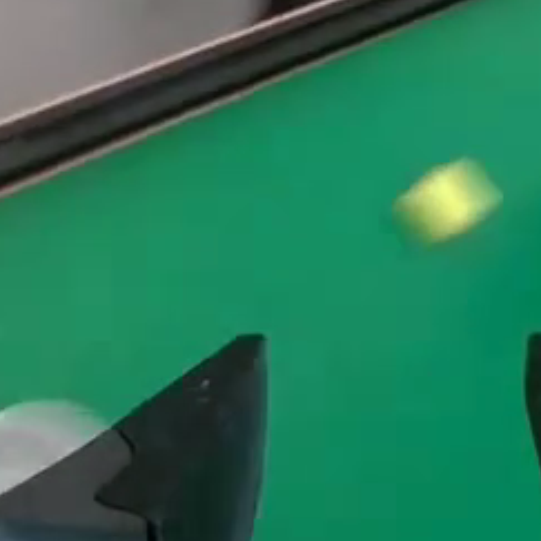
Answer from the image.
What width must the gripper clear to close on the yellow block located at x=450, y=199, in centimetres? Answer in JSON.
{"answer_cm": 3.6}
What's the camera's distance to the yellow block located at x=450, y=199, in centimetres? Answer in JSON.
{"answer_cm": 37.9}
